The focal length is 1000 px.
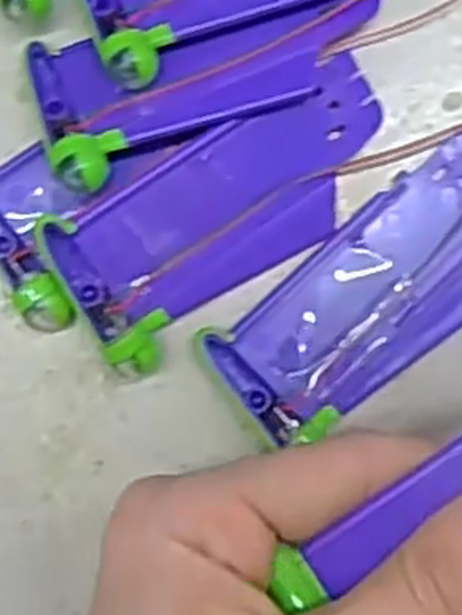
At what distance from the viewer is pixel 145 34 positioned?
0.772 feet

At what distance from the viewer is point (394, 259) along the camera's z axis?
0.252m

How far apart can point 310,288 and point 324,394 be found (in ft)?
0.085

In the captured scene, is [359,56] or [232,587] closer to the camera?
[232,587]

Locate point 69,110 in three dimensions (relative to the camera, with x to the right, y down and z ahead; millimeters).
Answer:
(-40, -48, 241)

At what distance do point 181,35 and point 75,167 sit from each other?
0.042m

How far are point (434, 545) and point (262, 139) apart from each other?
107mm

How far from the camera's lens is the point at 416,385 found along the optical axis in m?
0.255

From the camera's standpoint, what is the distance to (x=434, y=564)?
18.1cm

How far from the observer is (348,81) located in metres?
0.247

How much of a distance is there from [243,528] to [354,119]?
107 millimetres

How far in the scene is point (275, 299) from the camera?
0.249 m

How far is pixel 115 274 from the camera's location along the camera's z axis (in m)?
0.243

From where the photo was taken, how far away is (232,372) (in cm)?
24.9

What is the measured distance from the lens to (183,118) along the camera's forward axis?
0.789 feet

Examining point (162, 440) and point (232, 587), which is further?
point (162, 440)

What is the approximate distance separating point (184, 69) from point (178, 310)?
0.059m

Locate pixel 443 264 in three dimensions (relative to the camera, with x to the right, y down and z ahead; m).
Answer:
(0.054, -0.011, 0.251)

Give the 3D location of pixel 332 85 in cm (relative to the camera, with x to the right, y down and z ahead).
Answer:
(2.6, -5.6, 24.6)

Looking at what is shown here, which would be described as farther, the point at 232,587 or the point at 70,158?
the point at 70,158

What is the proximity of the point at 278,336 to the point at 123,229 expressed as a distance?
0.152ft
